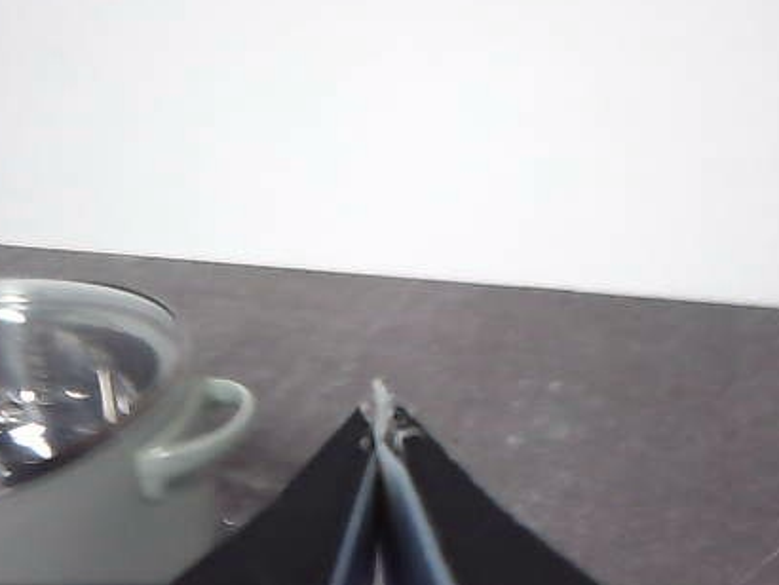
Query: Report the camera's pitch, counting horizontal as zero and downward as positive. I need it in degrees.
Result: 23
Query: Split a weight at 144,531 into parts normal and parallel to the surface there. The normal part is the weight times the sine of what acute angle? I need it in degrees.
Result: 1
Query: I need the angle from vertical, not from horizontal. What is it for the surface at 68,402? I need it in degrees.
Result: 17
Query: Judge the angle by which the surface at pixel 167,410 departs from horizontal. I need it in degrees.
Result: 67
